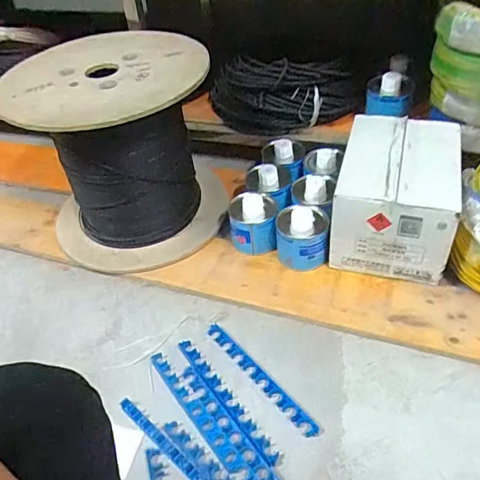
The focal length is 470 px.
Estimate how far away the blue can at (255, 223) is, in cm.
95.4
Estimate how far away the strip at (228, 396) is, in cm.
74.5
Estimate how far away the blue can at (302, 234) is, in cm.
91.1
